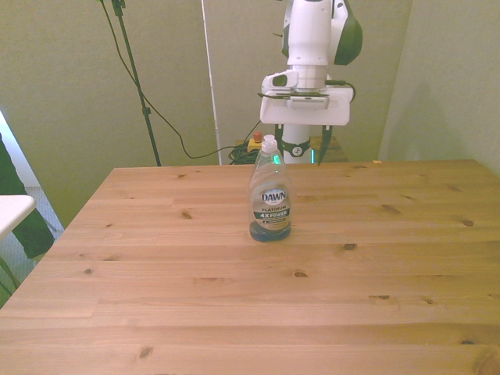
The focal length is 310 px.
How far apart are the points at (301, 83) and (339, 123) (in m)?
0.124
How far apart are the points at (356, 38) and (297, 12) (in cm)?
15.8
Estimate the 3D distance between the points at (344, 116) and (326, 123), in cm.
4.0
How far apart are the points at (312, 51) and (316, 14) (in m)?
0.065
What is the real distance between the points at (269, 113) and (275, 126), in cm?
3.5
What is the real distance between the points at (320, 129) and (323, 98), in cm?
6.7
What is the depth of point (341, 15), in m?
0.716
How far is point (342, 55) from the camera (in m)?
0.689
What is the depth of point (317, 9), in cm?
58.3
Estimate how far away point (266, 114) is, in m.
0.687
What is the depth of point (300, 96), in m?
0.665
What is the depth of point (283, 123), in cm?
69.7
